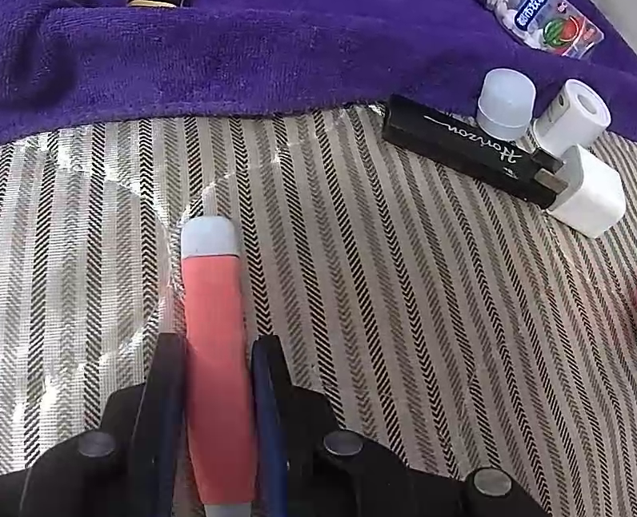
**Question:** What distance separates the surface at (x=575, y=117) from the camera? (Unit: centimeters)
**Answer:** 19.5 centimeters from the camera.

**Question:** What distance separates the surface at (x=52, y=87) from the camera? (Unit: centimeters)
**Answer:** 13.2 centimeters from the camera.

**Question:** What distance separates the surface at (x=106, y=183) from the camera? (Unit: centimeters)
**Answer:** 14.2 centimeters from the camera.

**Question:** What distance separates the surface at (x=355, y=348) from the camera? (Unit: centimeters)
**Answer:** 14.0 centimeters from the camera.

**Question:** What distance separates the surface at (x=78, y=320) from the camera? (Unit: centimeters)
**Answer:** 11.9 centimeters from the camera.

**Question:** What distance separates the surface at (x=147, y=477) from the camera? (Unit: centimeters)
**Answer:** 7.4 centimeters from the camera.

